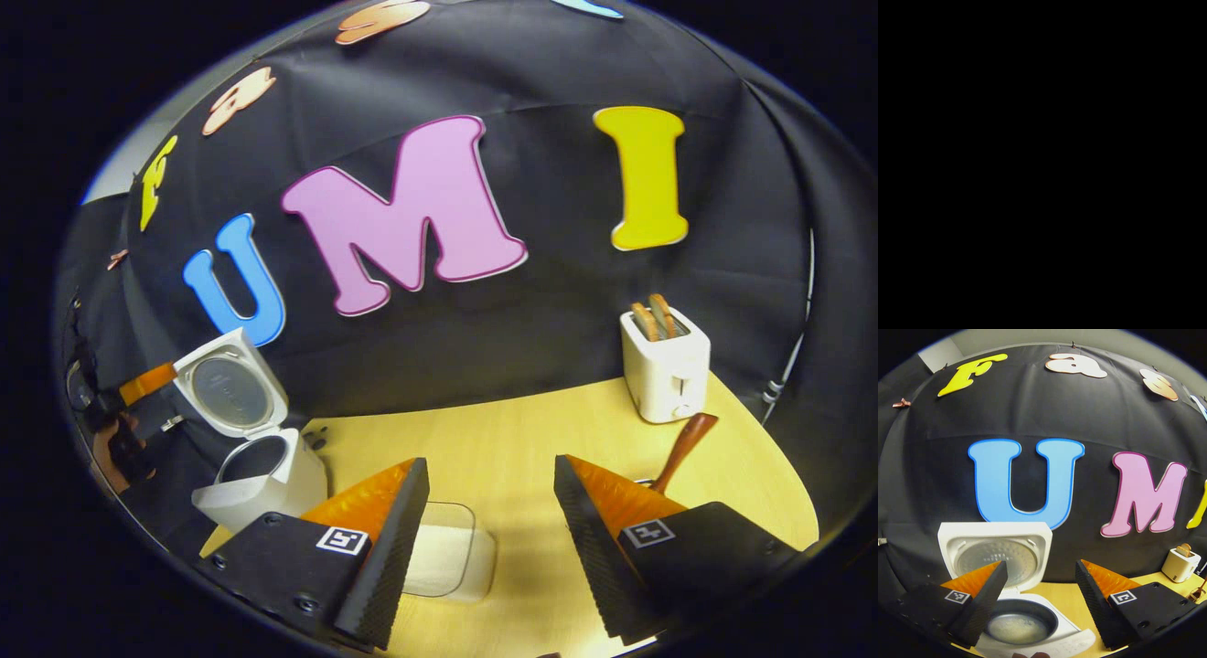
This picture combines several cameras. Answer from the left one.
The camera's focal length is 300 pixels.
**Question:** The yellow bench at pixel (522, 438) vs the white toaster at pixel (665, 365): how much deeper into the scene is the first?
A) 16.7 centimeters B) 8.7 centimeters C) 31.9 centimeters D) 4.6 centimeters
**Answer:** A) 16.7 centimeters

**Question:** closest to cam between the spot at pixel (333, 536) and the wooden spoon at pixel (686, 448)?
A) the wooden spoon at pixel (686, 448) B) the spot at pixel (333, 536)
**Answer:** B) the spot at pixel (333, 536)

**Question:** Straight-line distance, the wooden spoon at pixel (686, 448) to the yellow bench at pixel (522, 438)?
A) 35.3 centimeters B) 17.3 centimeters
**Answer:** A) 35.3 centimeters

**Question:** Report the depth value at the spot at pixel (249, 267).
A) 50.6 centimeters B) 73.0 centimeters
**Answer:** A) 50.6 centimeters

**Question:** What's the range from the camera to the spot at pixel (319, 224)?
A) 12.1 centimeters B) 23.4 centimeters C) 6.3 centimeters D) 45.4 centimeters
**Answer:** D) 45.4 centimeters

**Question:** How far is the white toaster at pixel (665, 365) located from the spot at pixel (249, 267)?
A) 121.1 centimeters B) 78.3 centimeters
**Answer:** B) 78.3 centimeters

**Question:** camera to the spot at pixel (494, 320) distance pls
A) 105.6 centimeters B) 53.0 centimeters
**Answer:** B) 53.0 centimeters

